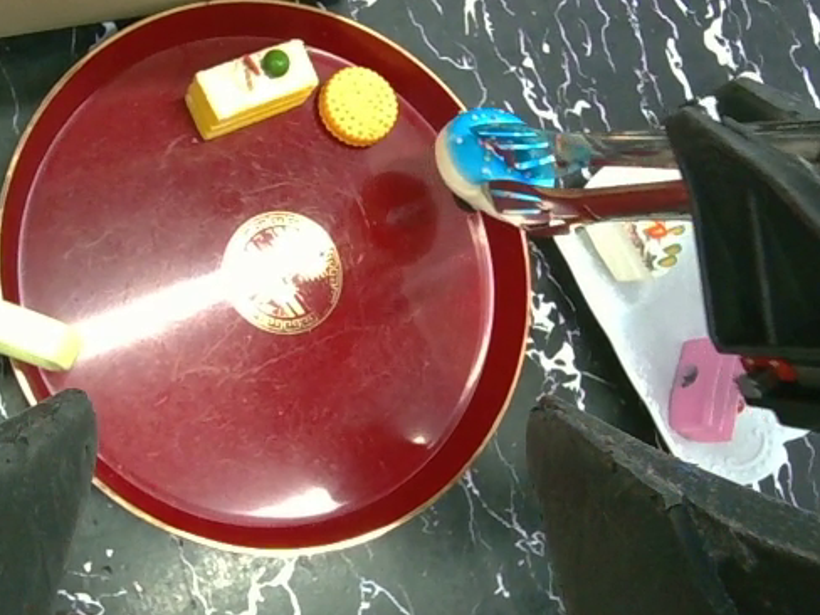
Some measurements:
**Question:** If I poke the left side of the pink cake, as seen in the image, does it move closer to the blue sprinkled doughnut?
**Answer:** No

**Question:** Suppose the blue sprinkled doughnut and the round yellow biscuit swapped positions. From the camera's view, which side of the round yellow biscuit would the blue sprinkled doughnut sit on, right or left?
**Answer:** Left

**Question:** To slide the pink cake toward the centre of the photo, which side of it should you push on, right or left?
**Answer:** Right

